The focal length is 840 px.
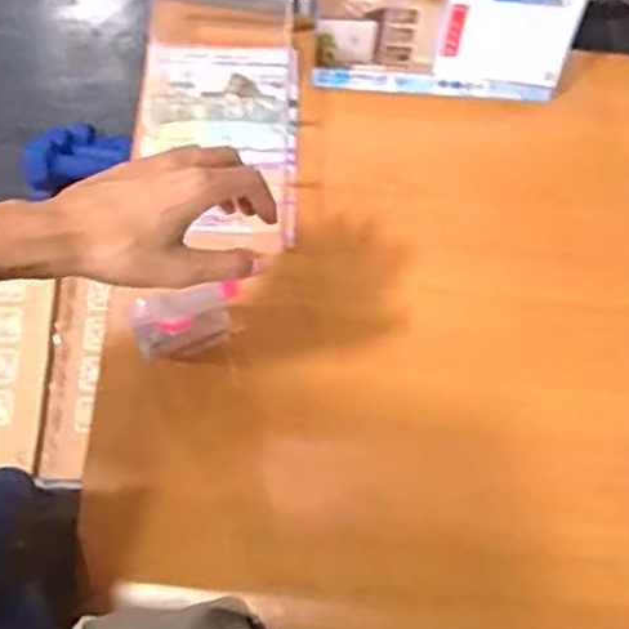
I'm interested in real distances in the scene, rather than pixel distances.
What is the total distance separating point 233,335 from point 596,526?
38.7 centimetres

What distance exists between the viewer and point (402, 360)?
2.663ft

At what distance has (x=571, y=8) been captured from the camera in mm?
777

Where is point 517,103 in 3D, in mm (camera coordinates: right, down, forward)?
(213, -221, 866)

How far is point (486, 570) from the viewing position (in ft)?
2.578

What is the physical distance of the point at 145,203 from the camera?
52.2 cm

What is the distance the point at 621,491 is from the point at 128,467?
46.7 cm

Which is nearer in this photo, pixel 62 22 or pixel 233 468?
pixel 233 468

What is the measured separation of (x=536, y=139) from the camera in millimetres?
862

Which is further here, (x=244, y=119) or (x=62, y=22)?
(x=62, y=22)

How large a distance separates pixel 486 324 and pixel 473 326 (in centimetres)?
1.3

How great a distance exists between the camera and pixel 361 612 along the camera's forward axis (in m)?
0.787

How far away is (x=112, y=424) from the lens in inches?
31.06

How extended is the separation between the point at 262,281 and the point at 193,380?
0.117m

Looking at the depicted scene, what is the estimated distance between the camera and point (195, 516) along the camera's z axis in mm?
780

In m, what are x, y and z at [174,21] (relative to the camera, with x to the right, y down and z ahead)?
(-0.147, -0.309, 0.868)

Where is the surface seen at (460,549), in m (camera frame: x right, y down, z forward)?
(0.136, 0.218, 0.789)

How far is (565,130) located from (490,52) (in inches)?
4.80

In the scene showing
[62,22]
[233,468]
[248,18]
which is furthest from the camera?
[62,22]

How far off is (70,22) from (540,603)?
4.877 feet

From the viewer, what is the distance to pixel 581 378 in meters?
0.819

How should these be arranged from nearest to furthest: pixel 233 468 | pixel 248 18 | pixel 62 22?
pixel 233 468
pixel 248 18
pixel 62 22
